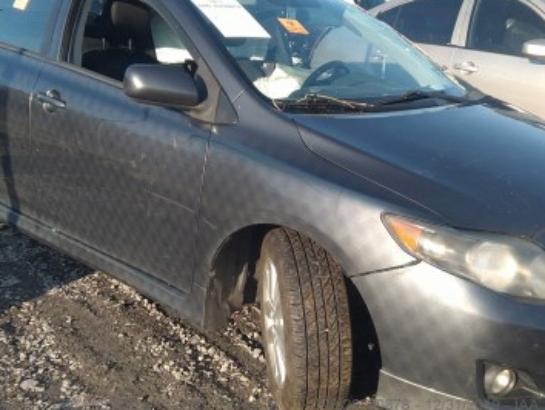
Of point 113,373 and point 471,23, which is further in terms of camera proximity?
point 471,23

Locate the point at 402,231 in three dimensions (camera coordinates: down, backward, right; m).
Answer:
(0.09, -2.41, 0.42)

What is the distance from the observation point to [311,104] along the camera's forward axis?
3056 millimetres

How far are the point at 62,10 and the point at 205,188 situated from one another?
148 cm

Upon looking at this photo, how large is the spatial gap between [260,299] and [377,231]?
0.72 metres

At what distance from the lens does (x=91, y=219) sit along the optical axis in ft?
11.5

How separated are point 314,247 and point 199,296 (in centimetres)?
61

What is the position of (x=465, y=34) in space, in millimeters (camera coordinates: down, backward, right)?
(-1393, -6081, 1583)

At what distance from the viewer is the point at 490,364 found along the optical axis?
2.32 meters

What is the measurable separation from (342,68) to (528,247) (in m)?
1.43

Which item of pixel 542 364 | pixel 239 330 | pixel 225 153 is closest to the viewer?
pixel 542 364

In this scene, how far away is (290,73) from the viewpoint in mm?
3273

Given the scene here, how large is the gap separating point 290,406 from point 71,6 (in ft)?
7.44

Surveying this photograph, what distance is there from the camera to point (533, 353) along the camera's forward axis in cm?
229

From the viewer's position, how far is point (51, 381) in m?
3.14

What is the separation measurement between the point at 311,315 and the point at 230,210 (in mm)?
534

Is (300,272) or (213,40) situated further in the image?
(213,40)

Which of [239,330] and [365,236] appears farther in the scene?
[239,330]

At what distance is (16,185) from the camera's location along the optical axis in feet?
12.9

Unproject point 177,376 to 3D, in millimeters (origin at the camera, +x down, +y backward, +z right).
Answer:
(736, -3209, -404)

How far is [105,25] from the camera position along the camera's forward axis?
3.74 metres

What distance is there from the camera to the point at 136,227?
3.26m

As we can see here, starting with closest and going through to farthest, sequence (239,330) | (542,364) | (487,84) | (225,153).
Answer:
(542,364) < (225,153) < (239,330) < (487,84)
